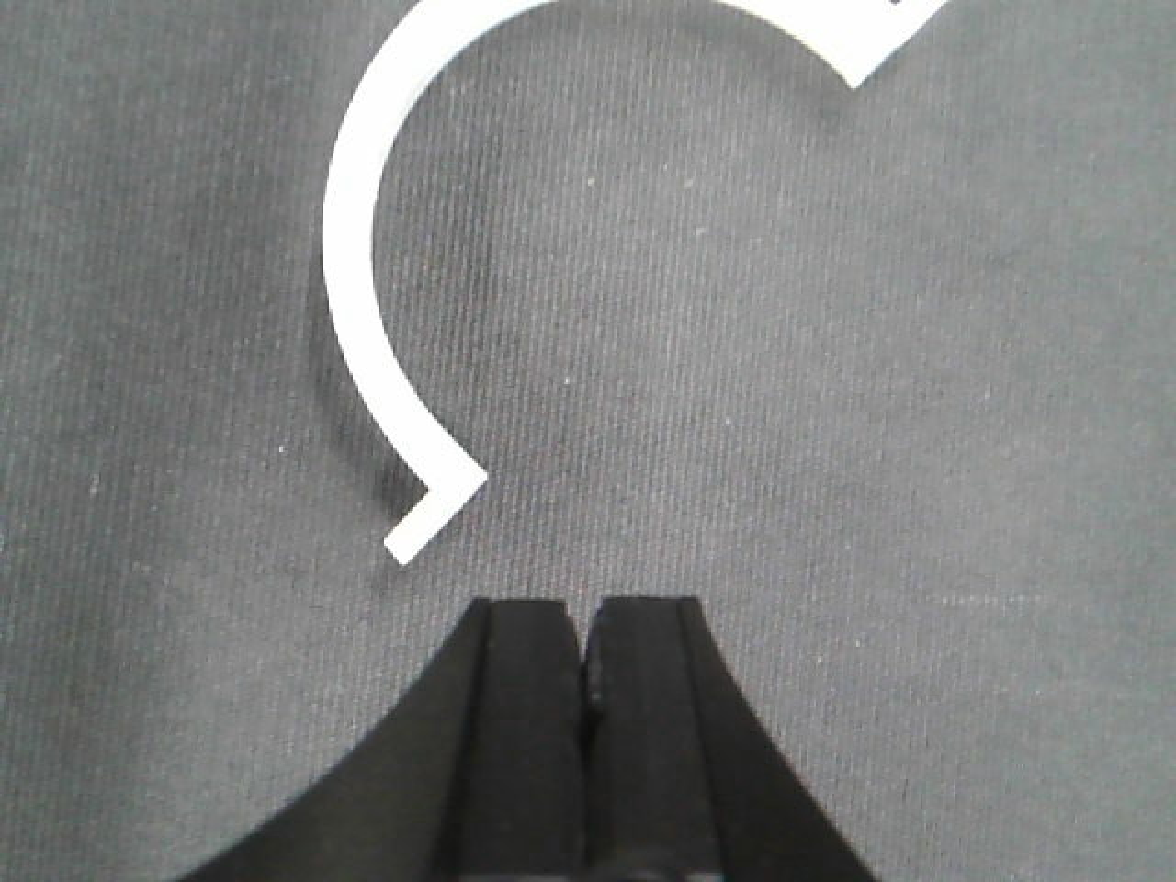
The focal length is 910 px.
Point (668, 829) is 173 millimeters above the tabletop.
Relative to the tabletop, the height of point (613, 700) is 158 millimeters.
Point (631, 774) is 167 millimeters above the tabletop.
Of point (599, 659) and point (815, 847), point (815, 847) is higher.
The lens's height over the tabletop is 243 millimeters.
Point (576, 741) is 160 millimeters above the tabletop.
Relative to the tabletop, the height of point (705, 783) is 169 millimeters.
